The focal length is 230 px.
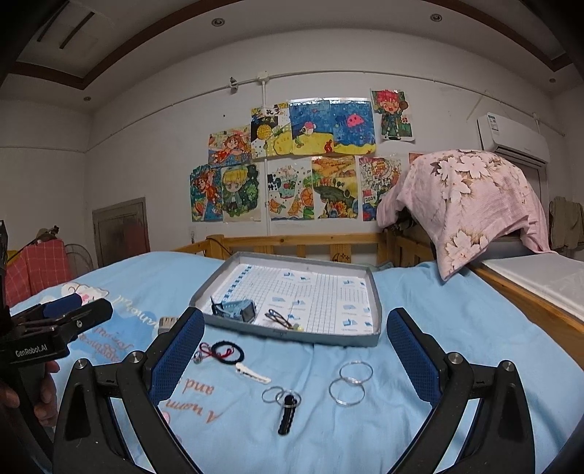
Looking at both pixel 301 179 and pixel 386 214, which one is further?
pixel 301 179

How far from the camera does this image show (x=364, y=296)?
465 millimetres

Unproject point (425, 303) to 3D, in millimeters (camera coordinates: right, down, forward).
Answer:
(250, 110, 366)

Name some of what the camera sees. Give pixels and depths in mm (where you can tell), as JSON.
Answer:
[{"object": "red cord", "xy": [208, 348]}, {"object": "shallow grey tray", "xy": [376, 325], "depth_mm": 366}, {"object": "blue watch", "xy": [237, 308], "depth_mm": 371}, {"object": "wooden rail", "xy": [292, 244], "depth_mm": 1291}, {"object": "black hair tie", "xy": [228, 353]}, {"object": "pink floral cloth", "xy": [471, 204], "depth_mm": 428}]

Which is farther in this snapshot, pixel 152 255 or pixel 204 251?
pixel 204 251

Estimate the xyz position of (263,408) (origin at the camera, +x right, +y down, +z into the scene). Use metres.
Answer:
(-0.035, 0.189, 0.209)

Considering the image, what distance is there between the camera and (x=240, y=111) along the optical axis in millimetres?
1251

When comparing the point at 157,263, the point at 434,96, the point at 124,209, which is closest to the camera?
the point at 157,263

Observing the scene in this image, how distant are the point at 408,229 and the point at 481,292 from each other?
68.8cm

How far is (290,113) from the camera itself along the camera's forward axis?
1208mm

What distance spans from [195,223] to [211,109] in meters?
0.82

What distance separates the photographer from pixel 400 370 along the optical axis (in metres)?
0.23

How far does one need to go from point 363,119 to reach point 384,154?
251mm

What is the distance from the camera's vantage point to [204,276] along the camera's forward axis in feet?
1.66

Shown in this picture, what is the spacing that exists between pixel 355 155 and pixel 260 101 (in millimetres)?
705

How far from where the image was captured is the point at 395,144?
1144mm

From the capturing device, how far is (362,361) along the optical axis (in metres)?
0.28

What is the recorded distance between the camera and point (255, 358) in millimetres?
314
